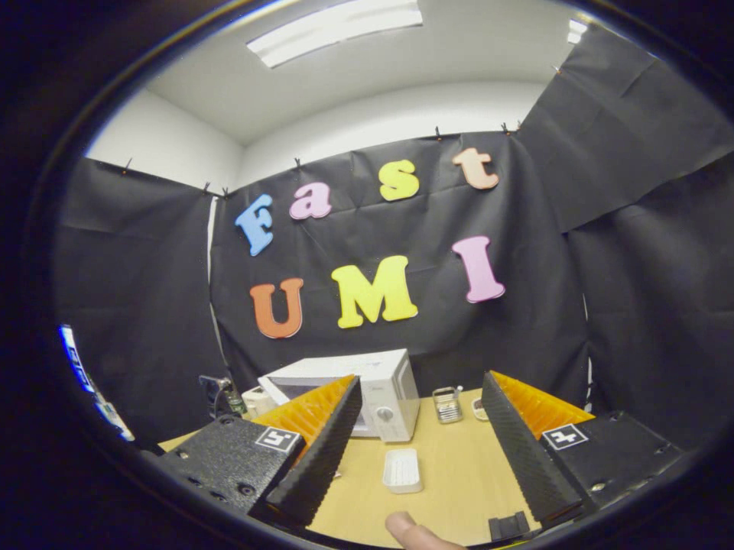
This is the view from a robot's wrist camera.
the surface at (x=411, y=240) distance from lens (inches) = 40.9
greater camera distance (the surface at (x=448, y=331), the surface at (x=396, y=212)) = surface at (x=396, y=212)
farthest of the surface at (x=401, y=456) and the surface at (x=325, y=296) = surface at (x=325, y=296)
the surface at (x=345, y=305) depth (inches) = 42.1
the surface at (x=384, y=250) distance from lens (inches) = 42.1
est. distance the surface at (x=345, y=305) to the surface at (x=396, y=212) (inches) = 20.5
